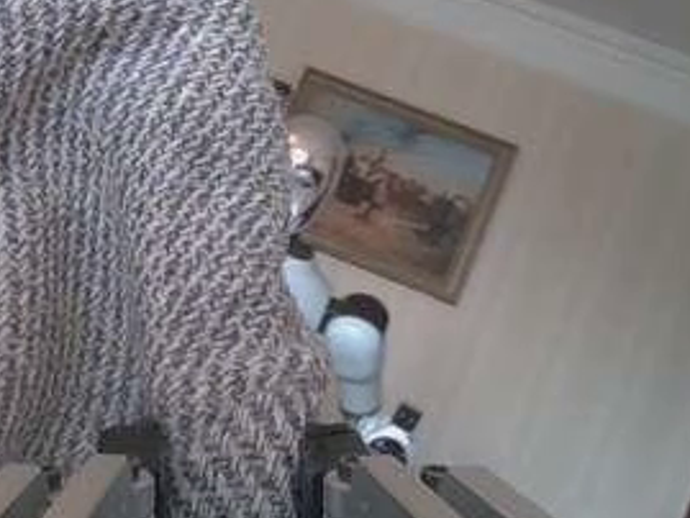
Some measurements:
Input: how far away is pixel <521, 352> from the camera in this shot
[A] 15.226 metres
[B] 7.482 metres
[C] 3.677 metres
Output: [C]
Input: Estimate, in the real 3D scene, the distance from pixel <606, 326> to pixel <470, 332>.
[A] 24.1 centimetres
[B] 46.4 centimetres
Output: [B]
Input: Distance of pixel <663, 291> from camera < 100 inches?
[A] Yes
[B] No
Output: [B]
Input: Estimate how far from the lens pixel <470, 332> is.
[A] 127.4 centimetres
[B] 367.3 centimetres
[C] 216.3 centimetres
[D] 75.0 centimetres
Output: [B]
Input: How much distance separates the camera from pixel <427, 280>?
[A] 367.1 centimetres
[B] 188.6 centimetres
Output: [A]
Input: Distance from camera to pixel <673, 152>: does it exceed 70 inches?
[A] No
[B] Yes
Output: [B]
